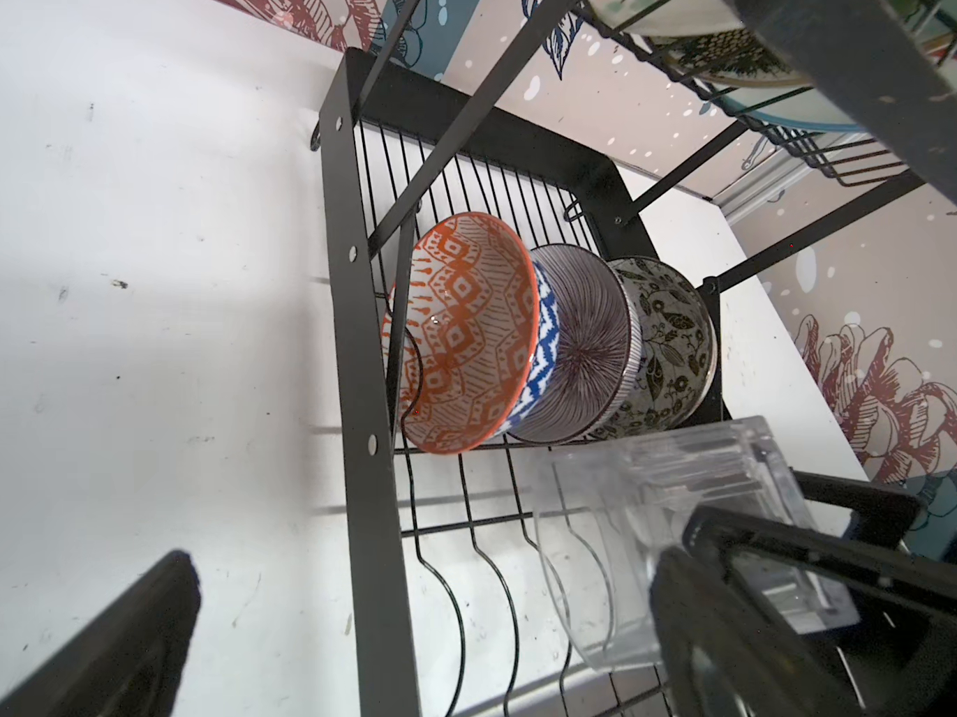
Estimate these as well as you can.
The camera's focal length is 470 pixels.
Is the leaf-patterned bowl at pixel [678, 367] less than 20 cm from the gripper's fingertips?
no
